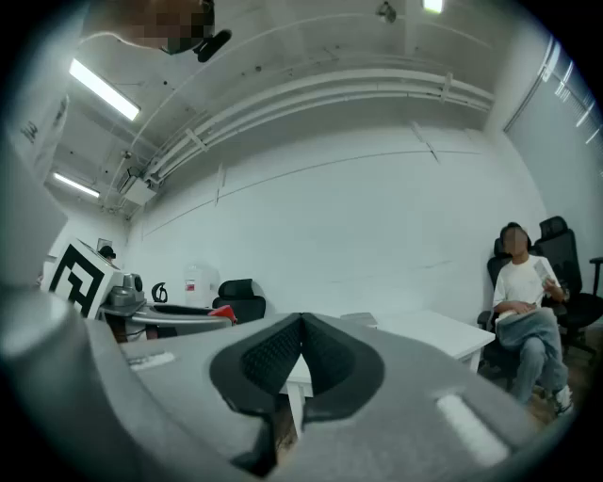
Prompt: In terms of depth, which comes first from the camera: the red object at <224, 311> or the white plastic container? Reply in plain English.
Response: I'd say the red object.

